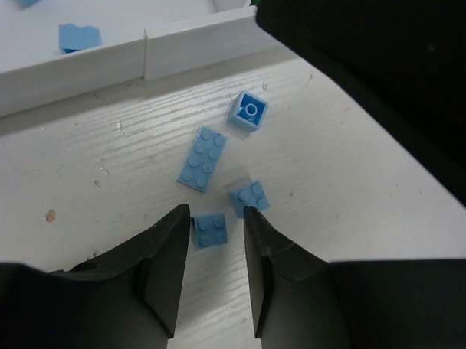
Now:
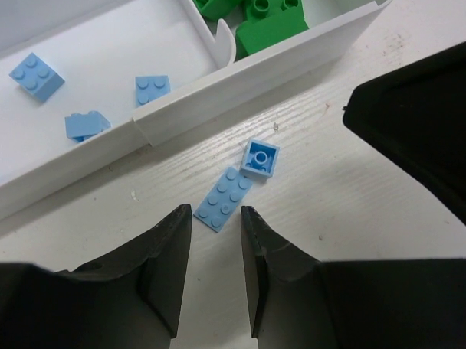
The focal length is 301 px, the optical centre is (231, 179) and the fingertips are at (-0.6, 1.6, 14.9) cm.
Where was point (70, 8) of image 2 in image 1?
out of view
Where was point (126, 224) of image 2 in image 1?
[108, 156]
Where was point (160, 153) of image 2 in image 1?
[151, 90]
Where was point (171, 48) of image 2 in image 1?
out of view
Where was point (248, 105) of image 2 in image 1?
[242, 60]
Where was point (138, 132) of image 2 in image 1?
[142, 56]
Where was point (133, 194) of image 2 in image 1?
[119, 125]
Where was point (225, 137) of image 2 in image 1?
[217, 86]
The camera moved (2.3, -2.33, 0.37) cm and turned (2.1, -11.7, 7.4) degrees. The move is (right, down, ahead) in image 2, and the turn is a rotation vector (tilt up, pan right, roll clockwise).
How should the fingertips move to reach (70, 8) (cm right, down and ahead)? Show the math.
Match in image 1: out of view, so can't triangulate
Depth ~ 15.0 cm
Right of the camera ~ -8.2 cm
Down from the camera ~ -8.7 cm
From the fingertips = (right, down, depth) - fingertips = (-8.2, -8.7, 15.0) - (-0.6, 1.6, 14.9) = (-7.6, -10.3, 0.1) cm
Would the fingertips close on that exact spot? no
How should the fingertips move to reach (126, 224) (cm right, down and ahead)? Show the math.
Match in image 1: (108, 156)
Lens distortion: small
Corrected for the turn = (108, 156) rotated by (-2.1, 11.7, -7.4) degrees = (174, 179)
Shift in x = 174 - 126 = 48 px
Pixels from centre = 174 - 231 = -57 px
Depth = (focal length * move right - pixels from centre * move ahead) / shift = (301 * 2.3 - (-57) * 0.37) / 48 = (692.3 - (-21.09)) / 48 = 713.39 / 48 = 14.9 cm
Right of the camera = (x - centre x) * depth / focal length = (126 - 231) * 14.9 / 301 = -5.2 cm
Down from the camera = (y - centre y) * depth / focal length = (224 - 179) * 14.9 / 301 = 2.2 cm
From the fingertips = (right, down, depth) - fingertips = (-5.2, 2.2, 14.9) - (-0.6, 1.6, 14.9) = (-4.6, 0.6, 0.0) cm
Would the fingertips close on that exact spot? maybe
